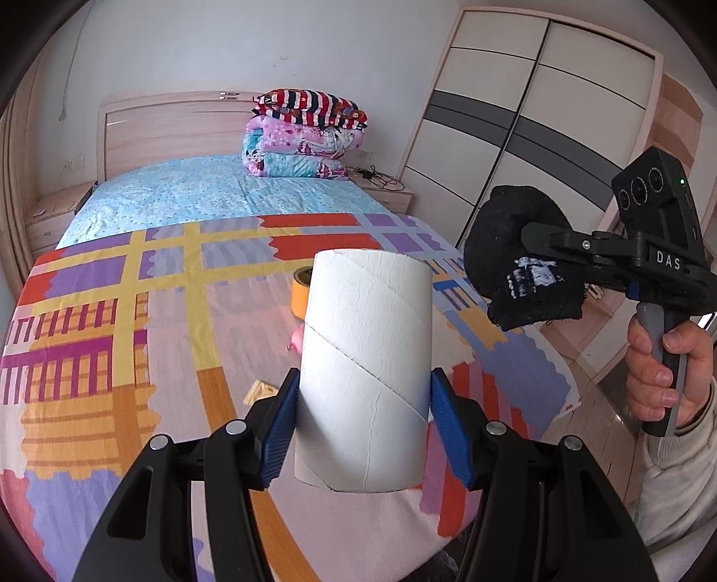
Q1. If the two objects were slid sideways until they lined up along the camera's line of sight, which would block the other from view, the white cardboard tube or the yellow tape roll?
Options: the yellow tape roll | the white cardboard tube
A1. the white cardboard tube

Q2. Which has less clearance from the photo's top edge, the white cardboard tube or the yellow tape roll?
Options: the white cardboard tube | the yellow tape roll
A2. the yellow tape roll

